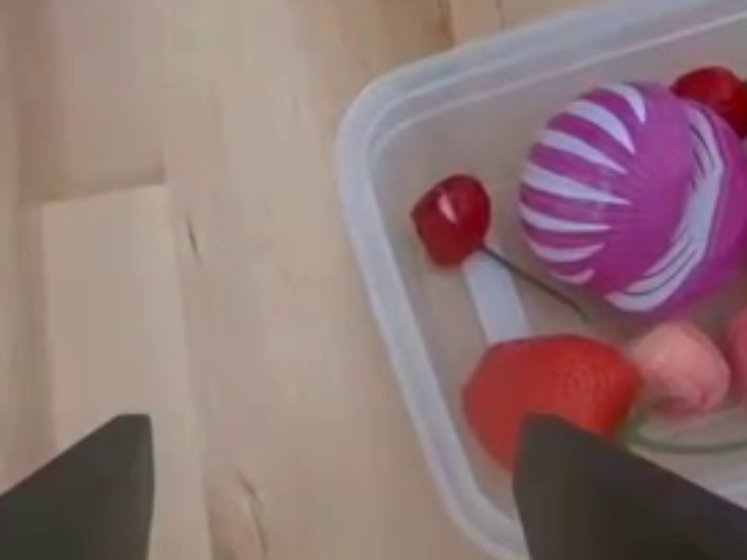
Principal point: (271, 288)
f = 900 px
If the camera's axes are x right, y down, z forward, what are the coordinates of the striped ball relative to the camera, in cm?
(8.8, -2.2, 21.2)

